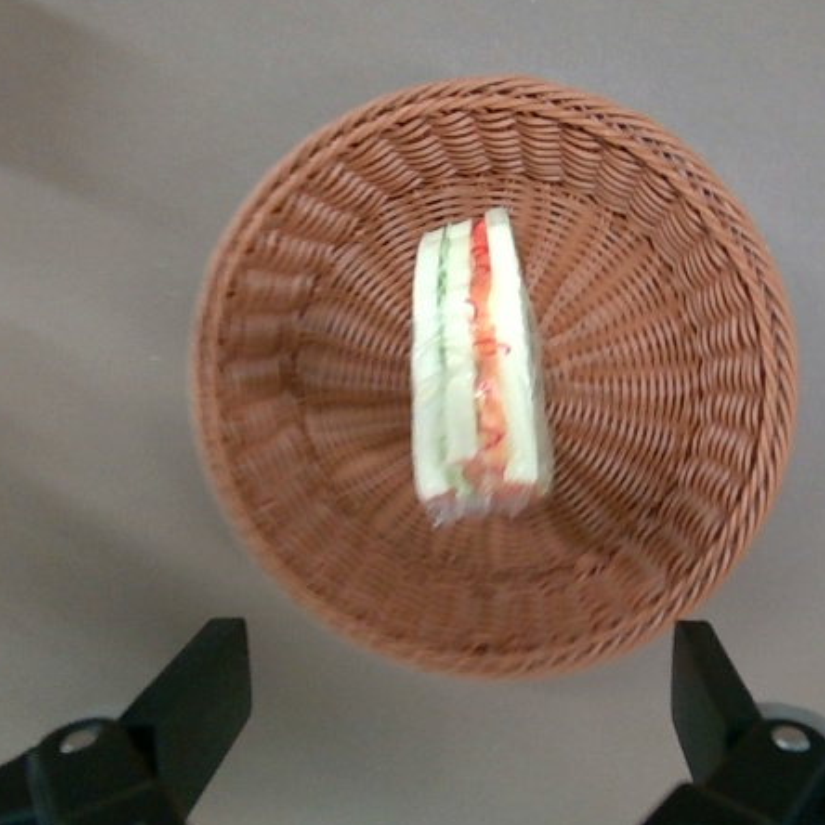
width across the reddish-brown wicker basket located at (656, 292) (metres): 0.288
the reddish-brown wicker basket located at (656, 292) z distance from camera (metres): 0.373
